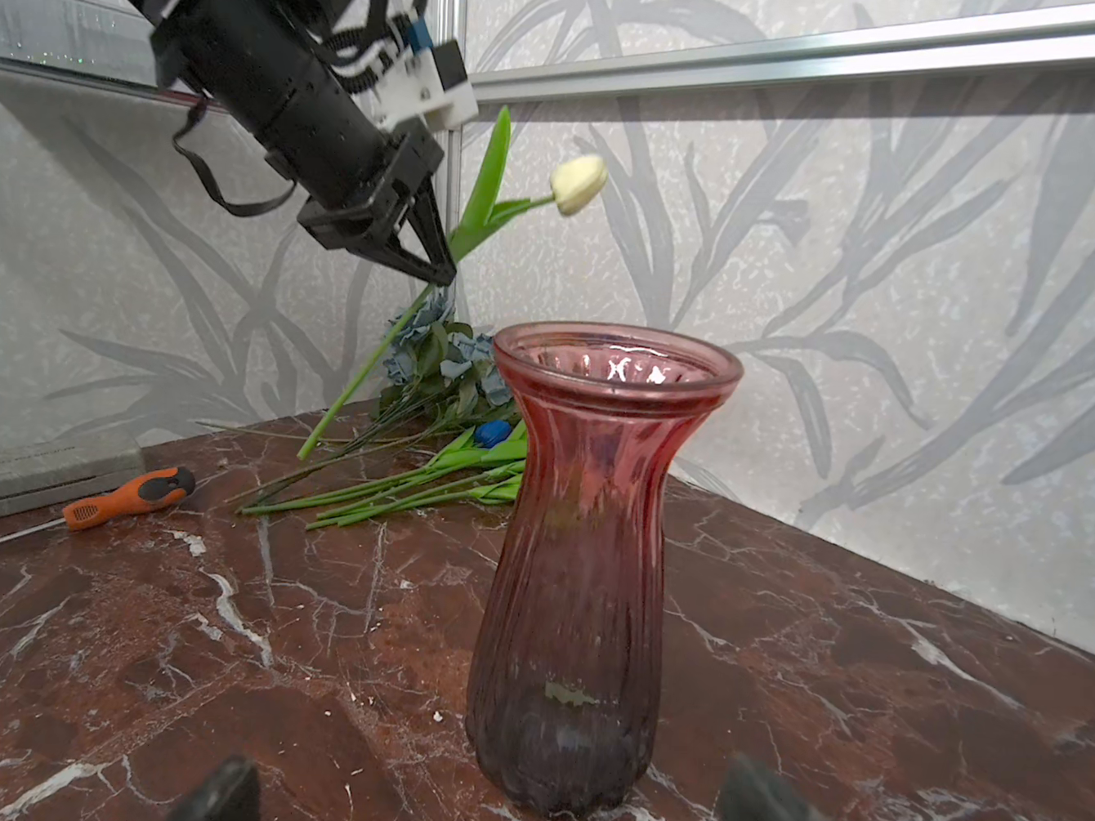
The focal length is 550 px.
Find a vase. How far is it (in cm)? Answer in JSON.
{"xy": [615, 390], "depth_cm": 18.6}
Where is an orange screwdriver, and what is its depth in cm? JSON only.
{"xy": [158, 489], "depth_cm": 49.5}
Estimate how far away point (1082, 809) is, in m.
0.305
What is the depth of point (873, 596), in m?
0.463
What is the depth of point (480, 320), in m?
0.888
